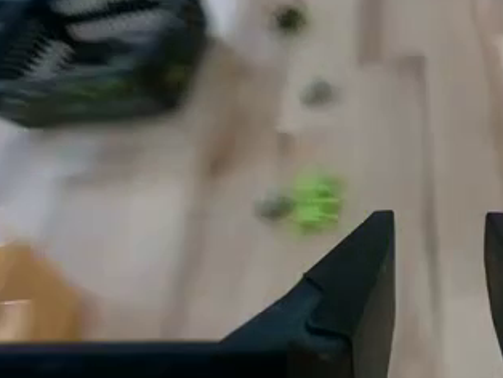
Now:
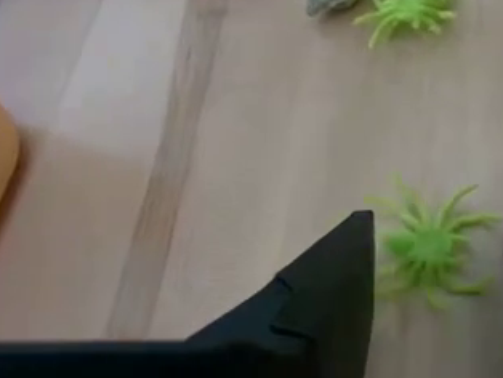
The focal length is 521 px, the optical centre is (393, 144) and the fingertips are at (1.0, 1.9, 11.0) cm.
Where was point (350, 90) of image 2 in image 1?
[280, 264]
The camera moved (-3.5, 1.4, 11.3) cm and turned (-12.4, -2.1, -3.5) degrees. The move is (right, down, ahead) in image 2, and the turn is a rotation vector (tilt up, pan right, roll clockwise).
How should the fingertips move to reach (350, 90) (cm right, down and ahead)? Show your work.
In image 1: (280, 264)
Lens distortion: small
Corrected for the turn = (280, 264) rotated by (12.4, 2.1, 3.5) degrees = (299, 143)
Parallax in y = 143 - 90 = 53 px
Pixels from centre = 143 - 144 = -1 px
Depth = (focal length * move down - pixels from centre * move ahead) / parallax = (521 * 1.4 - (-1) * 11.3) / 53 = (729.4 - (-11.3)) / 53 = 740.7 / 53 = 14.0 cm
Right of the camera = (x - centre x) * depth / focal length = (350 - 393) * 14.0 / 521 = -1.2 cm
Down from the camera = (y - centre y) * depth / focal length = (90 - 144) * 14.0 / 521 = -1.5 cm
Offset = (right, down, depth) - fingertips = (-1.2, -1.5, 14.0) - (1.0, 1.9, 11.0) = (-2.2, -3.4, 3.0) cm
Would closing now pinch that exact spot? no
